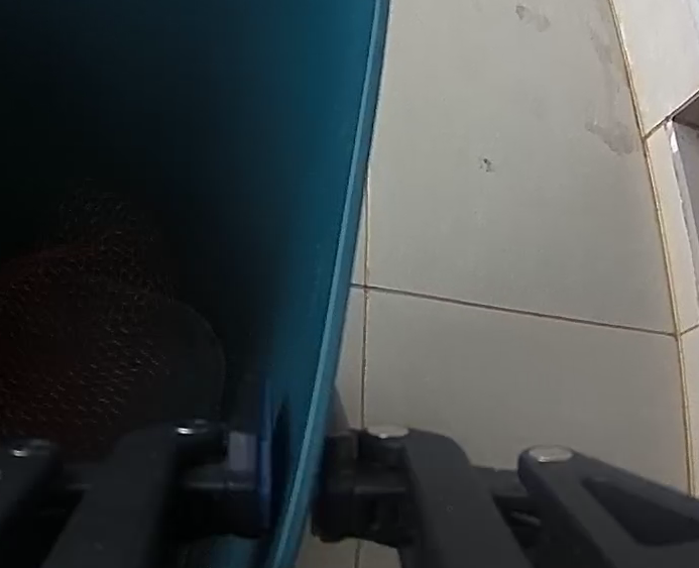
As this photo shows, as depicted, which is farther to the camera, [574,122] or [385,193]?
[574,122]

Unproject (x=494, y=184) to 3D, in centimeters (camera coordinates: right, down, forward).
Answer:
(10.7, -7.2, 54.1)

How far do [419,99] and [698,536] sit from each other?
50.0 centimetres

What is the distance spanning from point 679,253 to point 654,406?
129 millimetres

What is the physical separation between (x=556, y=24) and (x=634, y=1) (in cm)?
9.7

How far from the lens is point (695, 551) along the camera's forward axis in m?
0.065

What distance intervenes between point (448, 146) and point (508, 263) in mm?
96

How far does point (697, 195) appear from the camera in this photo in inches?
22.67

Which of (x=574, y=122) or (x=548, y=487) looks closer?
(x=548, y=487)

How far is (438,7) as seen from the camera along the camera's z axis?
0.592 metres

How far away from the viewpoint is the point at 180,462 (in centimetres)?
9.3

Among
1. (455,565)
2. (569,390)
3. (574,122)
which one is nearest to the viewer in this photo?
(455,565)

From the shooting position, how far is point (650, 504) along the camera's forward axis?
0.077m

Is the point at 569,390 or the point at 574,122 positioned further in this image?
the point at 574,122

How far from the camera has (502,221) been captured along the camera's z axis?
1.739 feet

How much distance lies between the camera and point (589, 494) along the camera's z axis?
3.19 inches

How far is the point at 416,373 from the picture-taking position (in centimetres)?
46.0

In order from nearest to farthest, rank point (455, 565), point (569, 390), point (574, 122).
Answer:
point (455, 565), point (569, 390), point (574, 122)

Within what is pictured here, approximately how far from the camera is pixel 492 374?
48.0cm

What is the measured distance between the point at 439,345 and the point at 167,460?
0.392 metres

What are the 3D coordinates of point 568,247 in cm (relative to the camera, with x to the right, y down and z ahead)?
(16.3, -2.5, 54.5)

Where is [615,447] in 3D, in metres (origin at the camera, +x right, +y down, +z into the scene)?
(0.186, 0.116, 0.497)

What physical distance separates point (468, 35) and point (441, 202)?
0.170m
